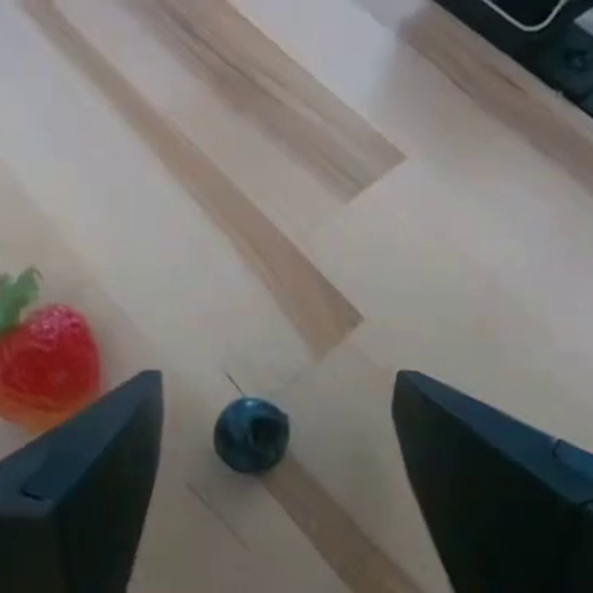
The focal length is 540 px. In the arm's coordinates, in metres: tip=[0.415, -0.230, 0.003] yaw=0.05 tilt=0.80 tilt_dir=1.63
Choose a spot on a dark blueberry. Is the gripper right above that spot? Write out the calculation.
Dark blueberry: at (249, 435)
Going straight down, the gripper lands at: (285, 406)
Error right in the picture: about -0.008 m
Error up in the picture: about -0.009 m
Picture right, in the arm's axes = (cos(yaw), sin(yaw)) = (cos(0.05), sin(0.05)) = (0.999, 0.050)
Picture up, in the arm's axes = (-sin(yaw), cos(yaw)) = (-0.050, 0.999)
Move = error right * picture right + error up * picture up = -0.008 * (0.999, 0.050) + (-0.009) * (-0.050, 0.999) = (-0.008, -0.009) m
Goal = tip + move = (0.415, -0.230) + (-0.008, -0.009) = (0.407, -0.239) m
Length of the move = sqrt((-0.008)^2 + (-0.009)^2) = 0.012 m
Lined up (within 0.02 m)? 0.012 < 0.02, so yes
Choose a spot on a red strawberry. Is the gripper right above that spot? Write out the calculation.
Red strawberry: at (32, 361)
Going straight down, the gripper lands at: (285, 406)
Error right in the picture: about -0.051 m
Error up in the picture: about 0.005 m
Picture right, in the arm's axes = (cos(yaw), sin(yaw)) = (cos(0.05), sin(0.05)) = (0.999, 0.050)
Picture up, in the arm's axes = (-sin(yaw), cos(yaw)) = (-0.050, 0.999)
Move = error right * picture right + error up * picture up = -0.051 * (0.999, 0.050) + 0.005 * (-0.050, 0.999) = (-0.051, 0.002) m
Goal = tip + move = (0.415, -0.230) + (-0.051, 0.002) = (0.364, -0.228) m
Length of the move = sqrt((-0.051)^2 + 0.002^2) = 0.051 m
Lined up (within 0.02 m)? 0.051 >= 0.02, so no
